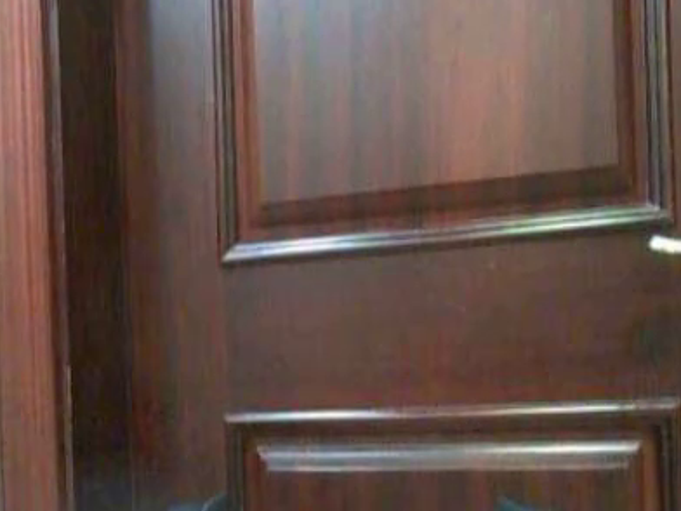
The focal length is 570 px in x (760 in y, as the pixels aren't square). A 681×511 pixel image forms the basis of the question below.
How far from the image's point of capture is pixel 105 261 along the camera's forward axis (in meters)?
0.605

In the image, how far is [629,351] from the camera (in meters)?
0.530

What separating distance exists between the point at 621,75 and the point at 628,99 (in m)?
0.019

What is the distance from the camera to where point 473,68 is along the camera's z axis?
58.2 centimetres

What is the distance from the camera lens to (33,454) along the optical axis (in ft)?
1.728

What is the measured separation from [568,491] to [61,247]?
1.723ft

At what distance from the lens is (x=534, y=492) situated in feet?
1.772

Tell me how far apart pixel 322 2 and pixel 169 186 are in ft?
0.743

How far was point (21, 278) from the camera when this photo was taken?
540 mm

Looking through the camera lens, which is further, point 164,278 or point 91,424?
point 164,278

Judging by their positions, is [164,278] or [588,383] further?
[164,278]

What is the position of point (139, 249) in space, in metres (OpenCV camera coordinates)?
(-0.229, -0.005, 0.643)

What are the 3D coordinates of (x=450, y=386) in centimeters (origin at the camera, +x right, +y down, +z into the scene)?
(11.1, 9.9, 56.3)

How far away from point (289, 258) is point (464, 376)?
0.206 meters

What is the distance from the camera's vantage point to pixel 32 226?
21.31 inches

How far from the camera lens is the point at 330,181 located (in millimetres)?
605

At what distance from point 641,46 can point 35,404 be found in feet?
2.078

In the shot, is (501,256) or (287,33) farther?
(287,33)

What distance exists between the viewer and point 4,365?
539 millimetres

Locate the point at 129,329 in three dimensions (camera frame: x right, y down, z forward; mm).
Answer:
(-240, 63, 633)

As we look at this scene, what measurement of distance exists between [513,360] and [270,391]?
0.254m
